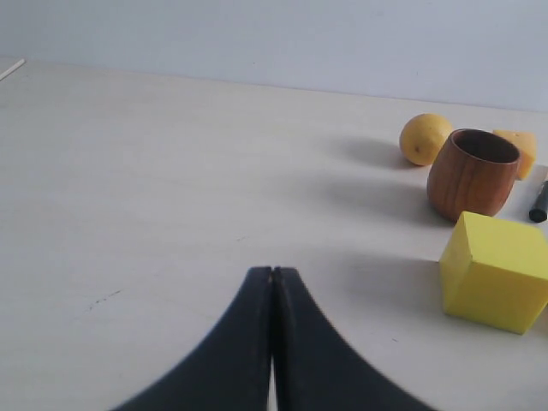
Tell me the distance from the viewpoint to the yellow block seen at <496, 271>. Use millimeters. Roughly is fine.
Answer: 291
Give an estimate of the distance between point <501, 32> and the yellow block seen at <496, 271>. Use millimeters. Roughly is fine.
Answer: 457
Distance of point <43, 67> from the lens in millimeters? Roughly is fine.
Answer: 666
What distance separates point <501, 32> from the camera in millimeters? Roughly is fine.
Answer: 609
